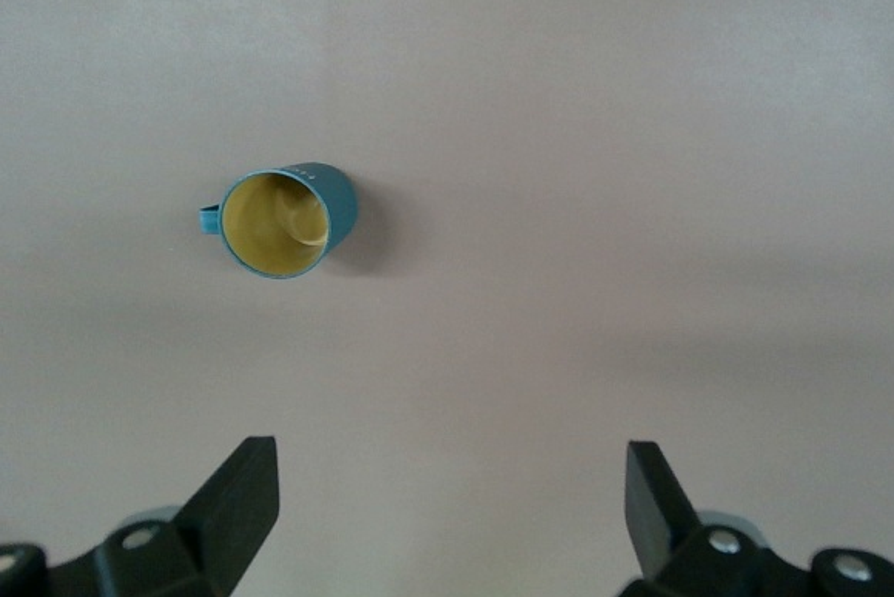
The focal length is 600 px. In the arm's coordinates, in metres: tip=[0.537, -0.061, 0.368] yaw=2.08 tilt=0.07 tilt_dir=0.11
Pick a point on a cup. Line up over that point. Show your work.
Cup: pixel (279, 218)
Where the gripper would land: (492, 227)
Error right in the image ≈ -0.187 m
Error up in the image ≈ 0.010 m
Image right, in the arm's axes = (cos(yaw), sin(yaw)) = (cos(2.08), sin(2.08)) = (-0.487, 0.873)
Image up, in the arm's axes = (-sin(yaw), cos(yaw)) = (-0.873, -0.487)
Move = error right × image right + error up × image up = -0.187 × (-0.487, 0.873) + 0.010 × (-0.873, -0.487) = (0.082, -0.168) m
Target = tip + move = (0.537, -0.061) + (0.082, -0.168) = (0.619, -0.229) m
Length of the move = √(0.082² + (-0.168)²) = 0.187 m
Already lined up (within 0.02 m)? 0.187 ≥ 0.02, so no
